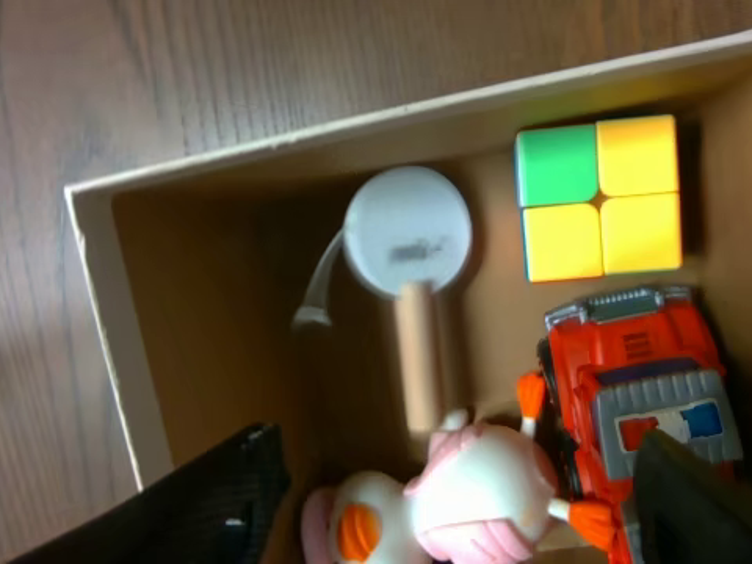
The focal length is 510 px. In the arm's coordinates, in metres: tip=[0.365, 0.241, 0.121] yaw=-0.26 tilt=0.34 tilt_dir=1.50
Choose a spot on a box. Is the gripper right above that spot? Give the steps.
Box: at (204, 229)
Spot straight below the gripper: (474, 332)
Offset right in the picture ≈ -0.097 m
Offset up in the picture ≈ 0.045 m
Picture right, in the arm's axes = (cos(yaw), sin(yaw)) = (cos(-0.26), sin(-0.26)) = (0.966, -0.257)
Picture up, in the arm's axes = (-sin(yaw), cos(yaw)) = (0.257, 0.966)
Move = offset right * picture right + offset up * picture up = -0.097 * (0.966, -0.257) + 0.045 * (0.257, 0.966) = (-0.082, 0.068) m
Target = tip + move = (0.365, 0.241) + (-0.082, 0.068) = (0.283, 0.309) m
Length of the move = sqrt((-0.082)^2 + 0.068^2) = 0.107 m
Lined up (within 0.02 m)? 0.107 >= 0.02, so no
